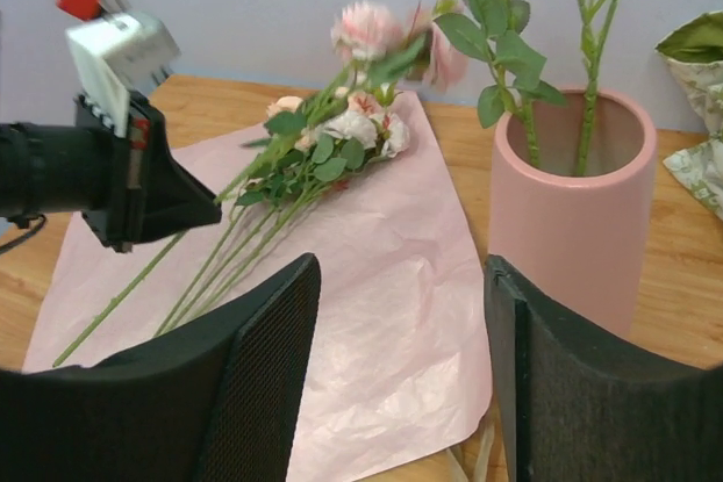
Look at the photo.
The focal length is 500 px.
**how much distance between gripper fingers and the pink paper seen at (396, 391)
(Unit: cm) A rough figure will do. Format: JSON**
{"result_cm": 36}

**How far in the gripper's pointing direction does the vase lie beyond the fingertips? (Unit: cm) A rough figure will do. Format: JSON**
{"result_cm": 8}

**To grab the vase, do I steer left or right? Format: JSON**
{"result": "right"}

